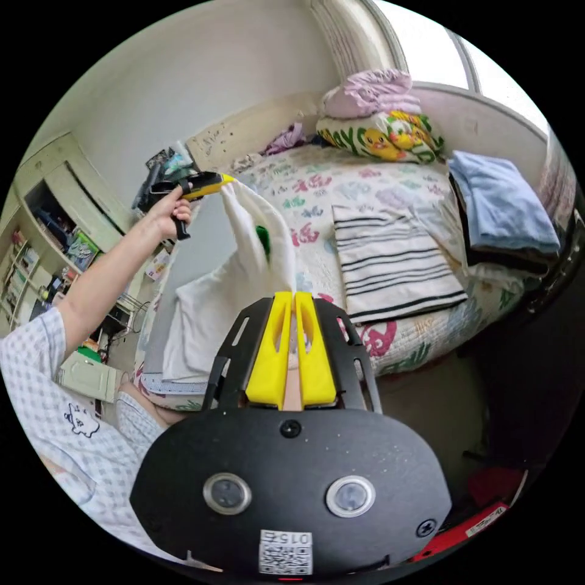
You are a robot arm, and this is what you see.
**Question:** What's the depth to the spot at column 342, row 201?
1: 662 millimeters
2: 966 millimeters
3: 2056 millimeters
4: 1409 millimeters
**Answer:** 1: 662 millimeters

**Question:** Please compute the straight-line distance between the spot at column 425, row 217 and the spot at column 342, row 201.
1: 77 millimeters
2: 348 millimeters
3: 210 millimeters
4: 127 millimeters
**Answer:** 2: 348 millimeters

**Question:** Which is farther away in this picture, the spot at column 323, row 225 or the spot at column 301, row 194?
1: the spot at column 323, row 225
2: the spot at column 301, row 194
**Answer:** 2: the spot at column 301, row 194

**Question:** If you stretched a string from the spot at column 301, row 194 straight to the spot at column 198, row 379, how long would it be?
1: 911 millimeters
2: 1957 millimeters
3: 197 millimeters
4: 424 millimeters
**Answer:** 1: 911 millimeters

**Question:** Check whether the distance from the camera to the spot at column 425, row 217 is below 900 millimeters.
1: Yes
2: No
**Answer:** 1: Yes

